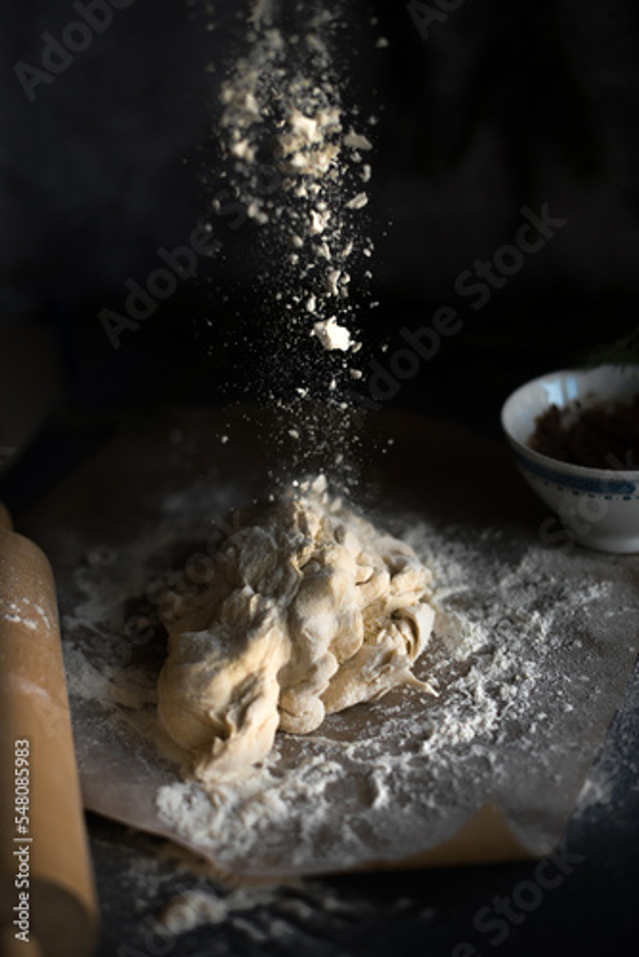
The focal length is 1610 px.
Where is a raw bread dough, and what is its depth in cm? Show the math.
Pixel: (289, 628)
Edge pixels: (171, 735), (389, 536)
Size in the image = sqrt((389 - 171)^2 + (735 - 536)^2) = 295 px
True size ≈ 19.0 cm
Distance from the camera = focal length * true size / size in the image = 1610 * 19.0 / 295 = 103.7 cm
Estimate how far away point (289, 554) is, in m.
1.05
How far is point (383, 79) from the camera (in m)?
1.39
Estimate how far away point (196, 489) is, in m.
1.31
